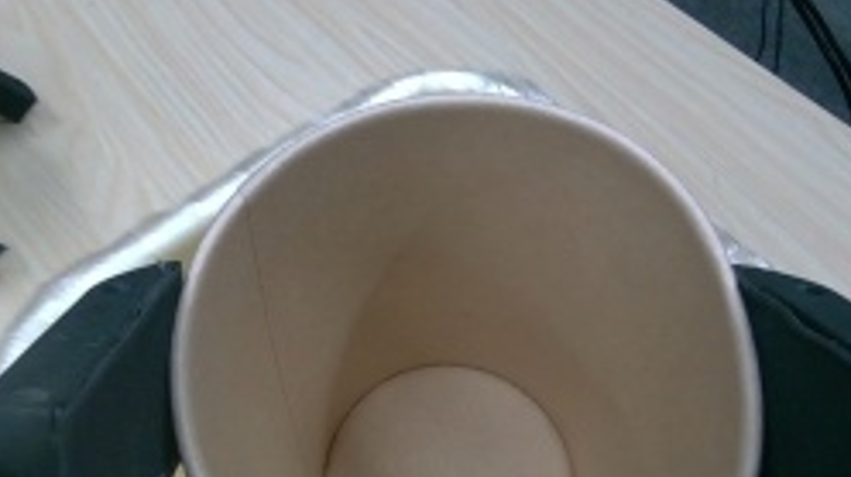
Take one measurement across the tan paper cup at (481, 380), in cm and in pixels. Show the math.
Physical size ≈ 6.6 cm
Opposite edges: (176, 380), (753, 380)
Size in the image = 753 − 176 = 577 px
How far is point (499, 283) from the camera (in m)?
0.132
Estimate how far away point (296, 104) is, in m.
0.410
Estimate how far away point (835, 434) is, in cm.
7.4
